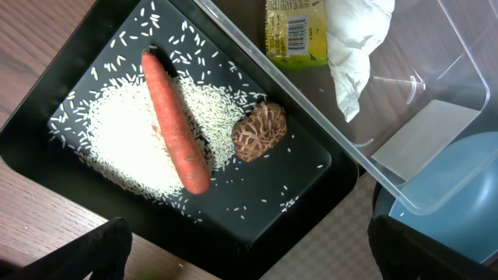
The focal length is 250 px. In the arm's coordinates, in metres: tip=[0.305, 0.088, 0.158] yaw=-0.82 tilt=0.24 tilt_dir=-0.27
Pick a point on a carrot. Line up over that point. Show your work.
Carrot: at (189, 162)
Going straight down, the gripper lands at: (215, 120)
Offset right in the picture ≈ -0.027 m
Offset up in the picture ≈ -0.031 m
Picture right, in the arm's axes = (cos(yaw), sin(yaw)) = (cos(-0.82), sin(-0.82)) = (0.682, -0.731)
Picture up, in the arm's axes = (-sin(yaw), cos(yaw)) = (0.731, 0.682)
Move = offset right × picture right + offset up × picture up = -0.027 × (0.682, -0.731) + (-0.031) × (0.731, 0.682) = (-0.041, -0.001) m
Target = tip + move = (0.305, 0.088) + (-0.041, -0.001) = (0.264, 0.087) m
Distance to move = √((-0.041)² + (-0.001)²) = 0.041 m
Lined up before the move (within 0.02 m)? 0.041 ≥ 0.02, so no
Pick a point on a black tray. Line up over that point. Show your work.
Black tray: at (234, 246)
Going straight down, the gripper lands at: (215, 120)
Offset right in the picture ≈ 0.017 m
Offset up in the picture ≈ -0.159 m
Picture right, in the arm's axes = (cos(yaw), sin(yaw)) = (cos(-0.82), sin(-0.82)) = (0.682, -0.731)
Picture up, in the arm's axes = (-sin(yaw), cos(yaw)) = (0.731, 0.682)
Move = offset right × picture right + offset up × picture up = 0.017 × (0.682, -0.731) + (-0.159) × (0.731, 0.682) = (-0.105, -0.121) m
Target = tip + move = (0.305, 0.088) + (-0.105, -0.121) = (0.200, -0.033) m
Distance to move = √((-0.105)² + (-0.121)²) = 0.160 m
Lined up before the move (within 0.02 m)? 0.160 ≥ 0.02, so no
